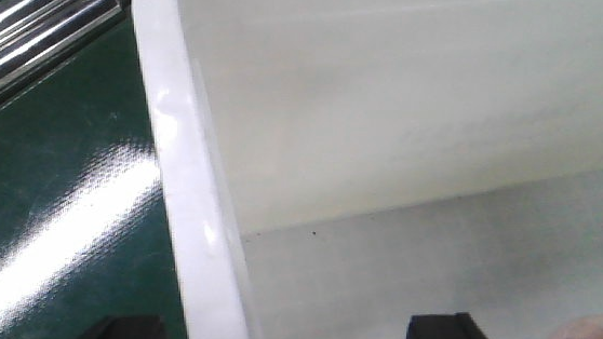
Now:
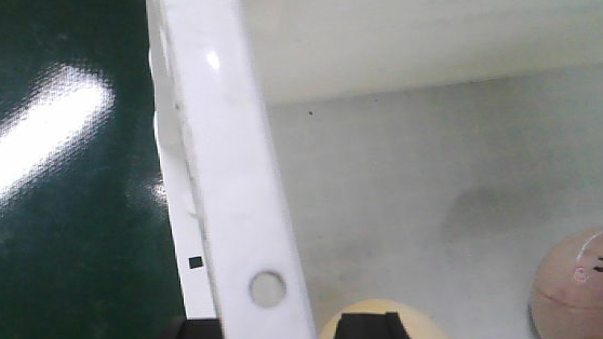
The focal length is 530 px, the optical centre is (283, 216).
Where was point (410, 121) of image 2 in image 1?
[431, 230]
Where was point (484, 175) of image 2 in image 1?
[508, 278]
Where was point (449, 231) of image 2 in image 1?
hidden
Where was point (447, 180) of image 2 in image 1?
[472, 284]
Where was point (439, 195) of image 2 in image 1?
[465, 299]
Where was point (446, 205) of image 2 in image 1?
[473, 308]
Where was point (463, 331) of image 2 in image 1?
out of view
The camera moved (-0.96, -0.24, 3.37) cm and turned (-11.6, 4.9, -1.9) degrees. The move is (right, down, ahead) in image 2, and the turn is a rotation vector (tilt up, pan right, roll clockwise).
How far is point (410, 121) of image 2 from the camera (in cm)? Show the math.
Same point in image 1: (431, 230)
Lens distortion: small
With the camera's turn undone = (431, 230) rotated by (11.6, -4.9, 1.9) degrees = (386, 127)
Shift in x = 386 − 410 = -24 px
Pixels from centre = 386 − 283 = 103 px
Depth = (focal length × move right − pixels from centre × move ahead) ÷ shift = (530 × (-0.96) − 103 × 3.37) ÷ (-24) = (-508.8 − 347.11) ÷ (-24) = -855.91 ÷ (-24) = 35.7 cm
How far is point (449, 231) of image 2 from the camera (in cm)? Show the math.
Same point in image 1: hidden, so can't triangulate
Estimated depth ≈ 34.7 cm
